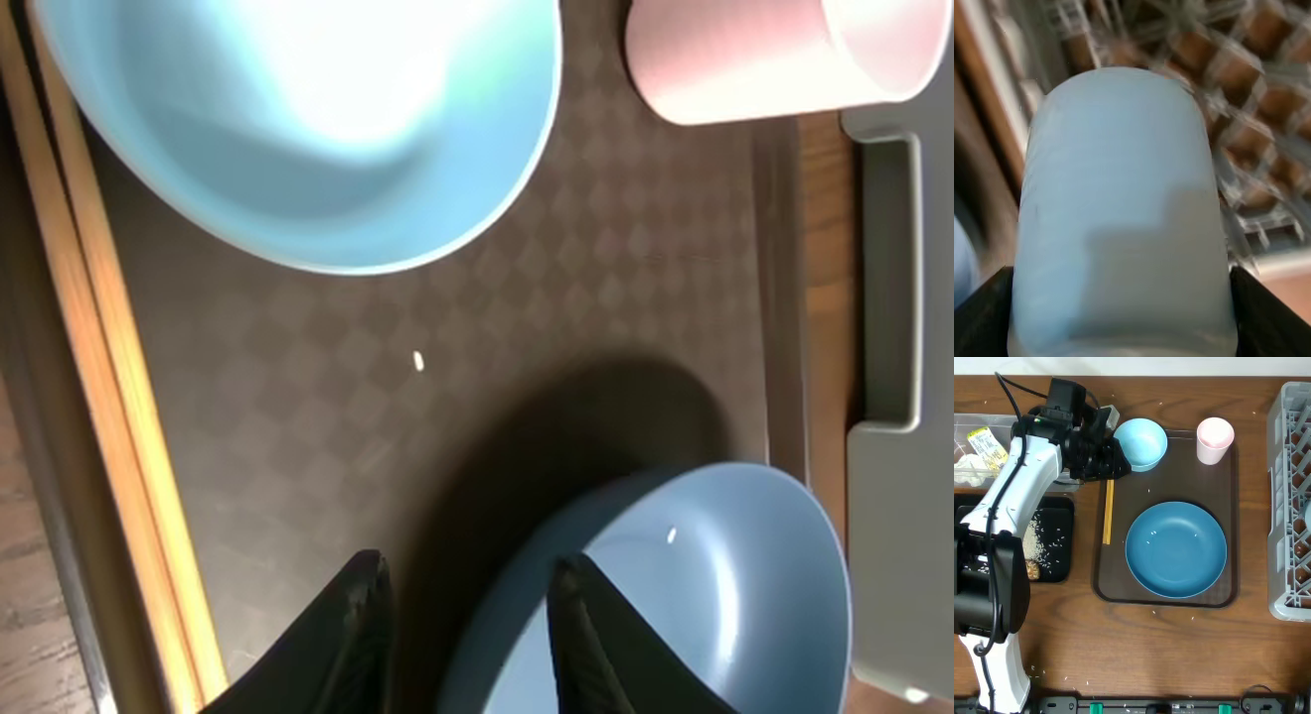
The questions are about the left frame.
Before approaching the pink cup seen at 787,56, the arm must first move 95 mm right and 69 mm up.
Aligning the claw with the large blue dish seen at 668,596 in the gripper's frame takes 86 mm right and 147 mm down.
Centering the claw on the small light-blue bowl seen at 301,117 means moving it 49 mm left and 53 mm up.
